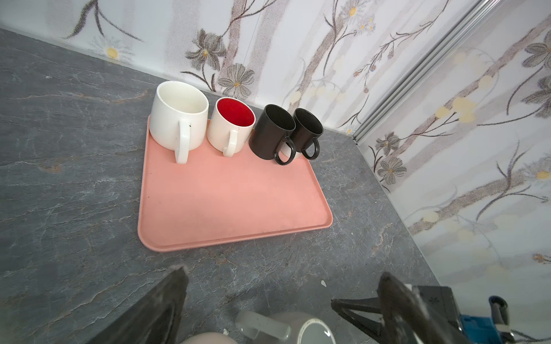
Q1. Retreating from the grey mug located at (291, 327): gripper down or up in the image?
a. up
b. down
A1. a

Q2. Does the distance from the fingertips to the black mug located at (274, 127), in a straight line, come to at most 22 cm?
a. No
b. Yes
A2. a

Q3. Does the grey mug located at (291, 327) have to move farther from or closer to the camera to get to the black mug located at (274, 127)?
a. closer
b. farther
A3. b

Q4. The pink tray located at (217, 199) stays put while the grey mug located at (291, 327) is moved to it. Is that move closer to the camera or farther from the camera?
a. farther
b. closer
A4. a

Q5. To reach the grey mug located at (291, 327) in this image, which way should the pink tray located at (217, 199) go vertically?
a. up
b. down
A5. b

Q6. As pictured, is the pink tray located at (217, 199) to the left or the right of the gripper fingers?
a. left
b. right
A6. a

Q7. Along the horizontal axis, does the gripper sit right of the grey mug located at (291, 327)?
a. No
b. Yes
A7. a

